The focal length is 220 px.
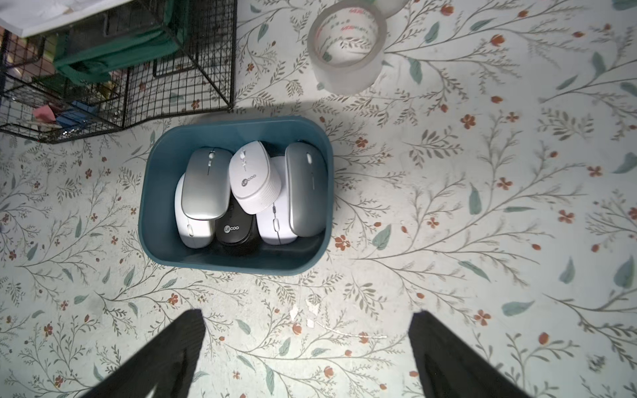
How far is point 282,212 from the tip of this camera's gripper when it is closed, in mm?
191

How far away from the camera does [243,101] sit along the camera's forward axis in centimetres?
35.1

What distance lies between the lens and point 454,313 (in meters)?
0.247

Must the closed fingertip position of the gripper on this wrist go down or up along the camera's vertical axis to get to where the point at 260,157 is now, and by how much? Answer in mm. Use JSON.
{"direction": "up", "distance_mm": 94}

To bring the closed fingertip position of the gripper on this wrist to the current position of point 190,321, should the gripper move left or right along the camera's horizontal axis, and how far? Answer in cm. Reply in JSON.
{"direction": "left", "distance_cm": 5.1}

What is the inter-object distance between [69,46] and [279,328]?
411mm

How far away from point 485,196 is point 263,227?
0.268m

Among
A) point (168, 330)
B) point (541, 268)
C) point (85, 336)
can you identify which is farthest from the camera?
point (85, 336)

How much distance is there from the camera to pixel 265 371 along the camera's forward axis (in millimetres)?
283

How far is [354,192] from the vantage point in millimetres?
292

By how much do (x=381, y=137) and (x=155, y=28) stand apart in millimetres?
290

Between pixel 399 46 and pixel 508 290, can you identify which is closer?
pixel 508 290

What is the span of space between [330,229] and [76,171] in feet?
1.611

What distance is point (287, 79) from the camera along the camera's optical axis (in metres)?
0.339

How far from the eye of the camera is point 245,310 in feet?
0.985

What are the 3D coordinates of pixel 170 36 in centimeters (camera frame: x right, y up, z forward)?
(-15.2, 16.2, 24.4)

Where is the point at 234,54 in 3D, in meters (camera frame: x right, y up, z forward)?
(-0.123, 0.215, 0.366)

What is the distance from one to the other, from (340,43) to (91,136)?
463 millimetres

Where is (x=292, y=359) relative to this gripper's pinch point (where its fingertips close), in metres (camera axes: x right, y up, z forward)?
(-0.021, -0.140, 0.182)

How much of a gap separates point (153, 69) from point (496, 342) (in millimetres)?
608

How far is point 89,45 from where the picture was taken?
265mm

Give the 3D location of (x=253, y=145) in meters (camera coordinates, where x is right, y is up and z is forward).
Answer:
(-0.073, 0.061, 0.294)

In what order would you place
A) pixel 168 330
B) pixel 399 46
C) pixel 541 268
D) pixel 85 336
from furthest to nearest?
pixel 85 336 > pixel 399 46 > pixel 541 268 > pixel 168 330

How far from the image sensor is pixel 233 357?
29.4 centimetres

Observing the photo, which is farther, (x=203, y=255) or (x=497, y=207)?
(x=203, y=255)

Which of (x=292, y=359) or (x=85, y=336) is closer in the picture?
(x=292, y=359)

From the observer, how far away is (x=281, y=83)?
34.1 centimetres
